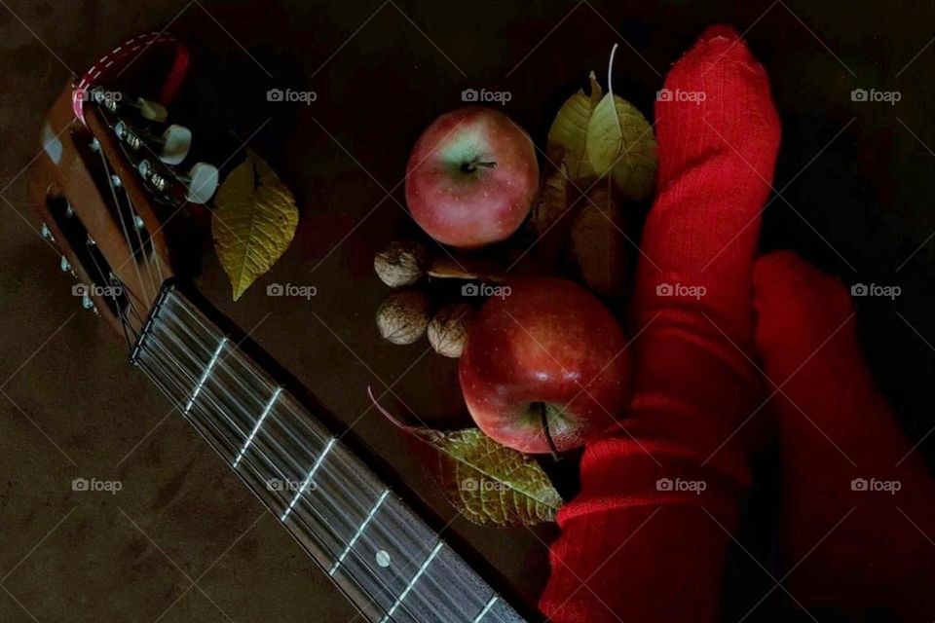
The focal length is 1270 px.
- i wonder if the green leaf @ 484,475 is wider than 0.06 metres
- no
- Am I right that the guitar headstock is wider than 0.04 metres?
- yes
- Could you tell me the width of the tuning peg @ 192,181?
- 0.020 metres wide.
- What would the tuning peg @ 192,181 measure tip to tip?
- I'd put the tuning peg @ 192,181 at 0.042 metres.
